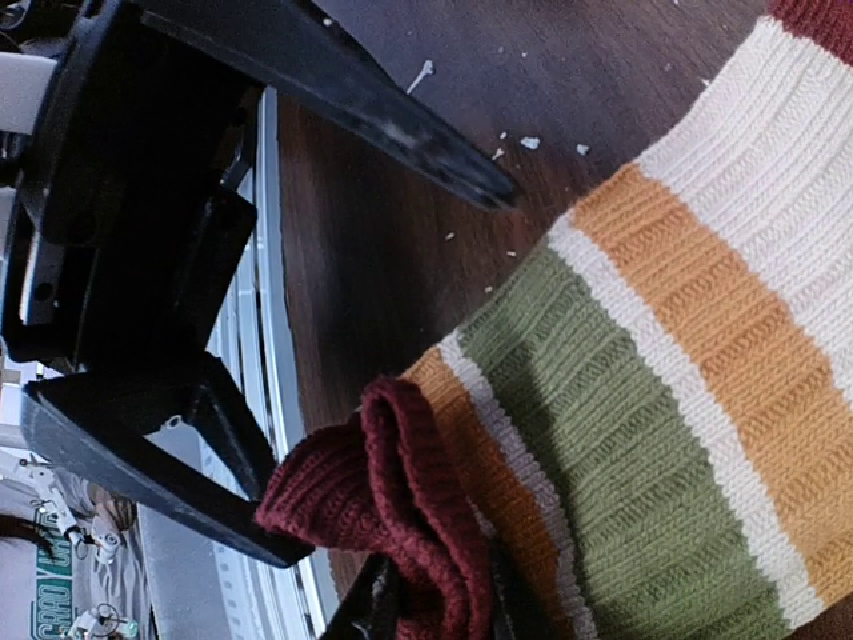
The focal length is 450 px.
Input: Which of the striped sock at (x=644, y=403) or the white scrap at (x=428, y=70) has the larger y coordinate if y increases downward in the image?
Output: the striped sock
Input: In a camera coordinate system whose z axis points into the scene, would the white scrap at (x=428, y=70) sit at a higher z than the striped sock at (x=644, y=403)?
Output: yes
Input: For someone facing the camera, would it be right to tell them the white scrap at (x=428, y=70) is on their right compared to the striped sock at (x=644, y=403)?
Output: yes
